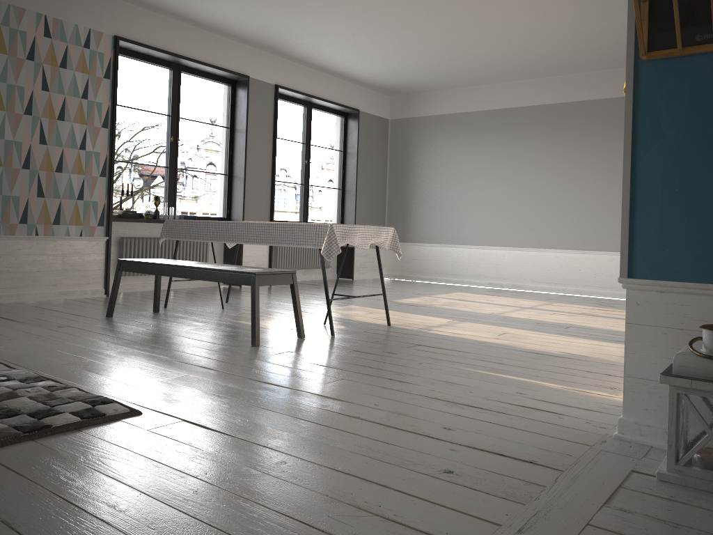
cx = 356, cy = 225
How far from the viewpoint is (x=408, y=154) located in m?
9.97

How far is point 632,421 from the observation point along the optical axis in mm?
2259

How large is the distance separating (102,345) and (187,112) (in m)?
43.2

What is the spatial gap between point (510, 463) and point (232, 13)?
5.73m

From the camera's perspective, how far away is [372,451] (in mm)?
2056

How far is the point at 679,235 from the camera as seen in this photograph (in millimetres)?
2197

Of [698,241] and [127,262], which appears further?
[127,262]

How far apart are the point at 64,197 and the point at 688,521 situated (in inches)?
223

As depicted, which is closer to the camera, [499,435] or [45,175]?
[499,435]

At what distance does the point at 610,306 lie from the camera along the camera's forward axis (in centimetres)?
698

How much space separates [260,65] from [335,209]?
2.73m

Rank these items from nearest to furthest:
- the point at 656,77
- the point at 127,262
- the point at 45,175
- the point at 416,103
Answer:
the point at 656,77 < the point at 127,262 < the point at 45,175 < the point at 416,103

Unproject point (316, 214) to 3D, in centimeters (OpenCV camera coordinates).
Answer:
(-366, -96, 5631)

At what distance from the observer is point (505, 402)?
2.73m

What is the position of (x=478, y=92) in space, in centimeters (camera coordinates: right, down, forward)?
(184, -199, 926)

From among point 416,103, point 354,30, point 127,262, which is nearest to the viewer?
point 127,262

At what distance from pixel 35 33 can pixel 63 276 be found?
225 cm

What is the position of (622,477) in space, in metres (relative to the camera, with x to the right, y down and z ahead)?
(0.82, 0.78, 1.90)

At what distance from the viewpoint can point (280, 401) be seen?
2620mm

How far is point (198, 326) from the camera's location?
4524 mm

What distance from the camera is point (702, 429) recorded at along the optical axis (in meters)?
1.87

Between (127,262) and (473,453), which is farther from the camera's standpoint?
(127,262)

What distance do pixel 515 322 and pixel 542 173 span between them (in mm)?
3833
